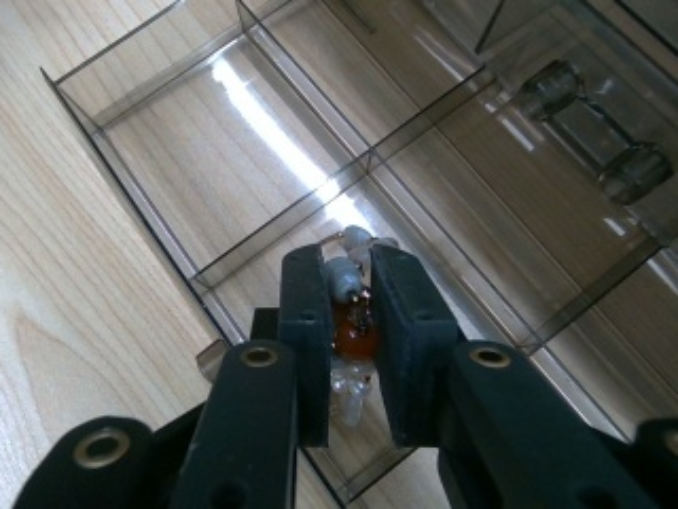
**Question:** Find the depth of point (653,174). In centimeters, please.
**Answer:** 9.8cm

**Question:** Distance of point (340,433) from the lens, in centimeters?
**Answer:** 13.4cm

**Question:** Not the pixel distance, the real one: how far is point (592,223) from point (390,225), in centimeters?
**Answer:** 6.4cm

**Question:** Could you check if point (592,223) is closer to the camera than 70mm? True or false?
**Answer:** False

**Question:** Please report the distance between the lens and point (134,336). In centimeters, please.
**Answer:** 14.0cm

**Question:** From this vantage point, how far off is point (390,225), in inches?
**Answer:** 6.0in

